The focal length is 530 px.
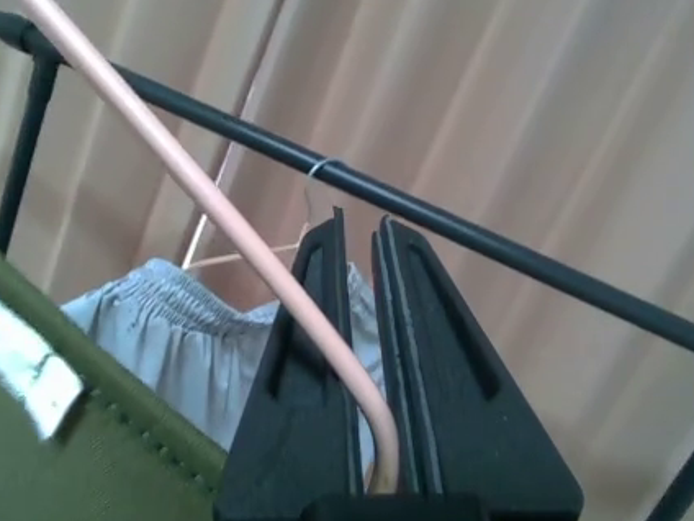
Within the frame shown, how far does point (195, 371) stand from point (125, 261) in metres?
0.451

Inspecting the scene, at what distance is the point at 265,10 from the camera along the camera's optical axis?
2.302 ft

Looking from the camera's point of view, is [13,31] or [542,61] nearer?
[13,31]

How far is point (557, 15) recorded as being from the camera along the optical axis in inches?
25.91

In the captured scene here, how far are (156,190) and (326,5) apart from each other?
0.364 m

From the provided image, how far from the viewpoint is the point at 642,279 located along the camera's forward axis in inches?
29.17

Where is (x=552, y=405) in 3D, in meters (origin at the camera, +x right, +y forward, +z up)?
(0.315, 0.823, -0.222)

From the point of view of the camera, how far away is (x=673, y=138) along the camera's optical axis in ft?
2.230

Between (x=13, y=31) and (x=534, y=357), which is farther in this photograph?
(x=534, y=357)

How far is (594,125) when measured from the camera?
2.252ft

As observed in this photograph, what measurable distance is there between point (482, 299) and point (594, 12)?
396 mm

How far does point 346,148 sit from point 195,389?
0.409 m

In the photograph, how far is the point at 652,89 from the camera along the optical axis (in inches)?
26.21

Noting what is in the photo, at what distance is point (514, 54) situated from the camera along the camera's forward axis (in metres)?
0.678

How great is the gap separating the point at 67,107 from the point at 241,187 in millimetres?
300

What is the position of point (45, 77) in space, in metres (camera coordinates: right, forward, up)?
(-0.291, 0.497, 0.176)

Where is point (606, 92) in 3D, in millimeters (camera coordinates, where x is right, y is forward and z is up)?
(325, 674, 210)

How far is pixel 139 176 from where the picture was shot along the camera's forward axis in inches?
31.27

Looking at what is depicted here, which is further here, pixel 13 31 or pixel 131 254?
pixel 131 254

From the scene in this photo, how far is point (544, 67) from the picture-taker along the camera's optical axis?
67.7cm

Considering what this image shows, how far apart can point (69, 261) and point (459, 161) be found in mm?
638
